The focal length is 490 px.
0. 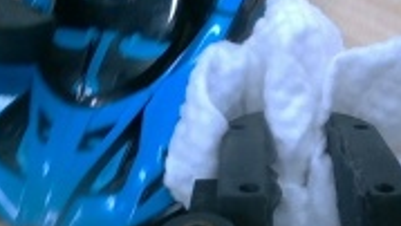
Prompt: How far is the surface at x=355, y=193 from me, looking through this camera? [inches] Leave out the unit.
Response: 2.6

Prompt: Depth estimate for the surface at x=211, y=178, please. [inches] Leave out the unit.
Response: 3.3

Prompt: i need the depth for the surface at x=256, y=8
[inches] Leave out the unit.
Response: 4.9

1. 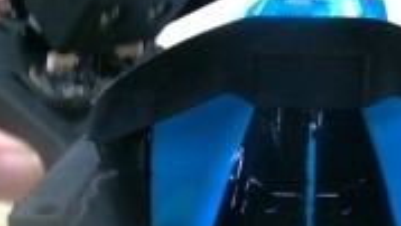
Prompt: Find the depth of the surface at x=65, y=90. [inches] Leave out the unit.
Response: 5.9

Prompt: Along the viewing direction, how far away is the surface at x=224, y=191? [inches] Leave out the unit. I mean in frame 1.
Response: 3.1

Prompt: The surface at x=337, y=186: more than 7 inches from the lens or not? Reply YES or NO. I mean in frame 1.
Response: NO

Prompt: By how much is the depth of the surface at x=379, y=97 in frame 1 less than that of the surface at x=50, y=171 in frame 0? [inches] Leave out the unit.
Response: 1.7

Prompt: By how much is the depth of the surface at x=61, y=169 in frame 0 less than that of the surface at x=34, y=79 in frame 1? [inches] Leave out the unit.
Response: 1.4

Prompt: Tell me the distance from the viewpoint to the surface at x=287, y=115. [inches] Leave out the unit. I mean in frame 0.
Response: 3.3

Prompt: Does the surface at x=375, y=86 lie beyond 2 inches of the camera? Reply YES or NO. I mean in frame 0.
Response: YES

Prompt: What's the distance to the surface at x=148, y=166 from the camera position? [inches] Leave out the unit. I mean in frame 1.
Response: 3.1

